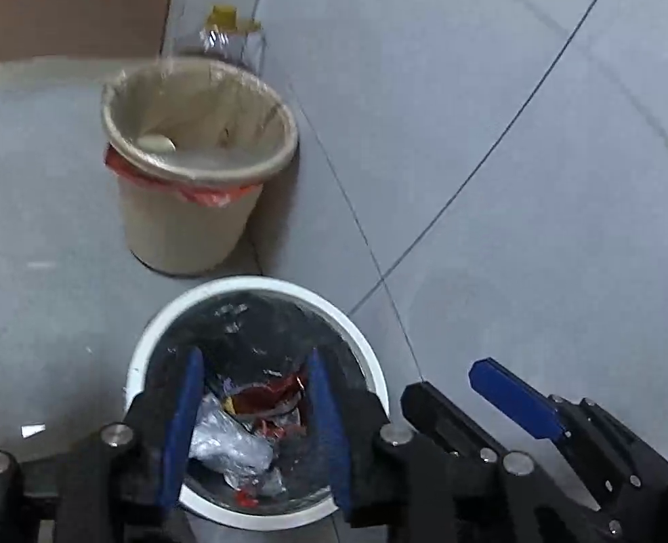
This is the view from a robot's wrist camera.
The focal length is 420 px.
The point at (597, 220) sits 23 cm from the camera.
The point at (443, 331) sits 36 cm from the camera.
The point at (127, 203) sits 53 cm from the camera.
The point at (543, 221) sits 27 cm from the camera.
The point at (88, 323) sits 55 cm from the camera.
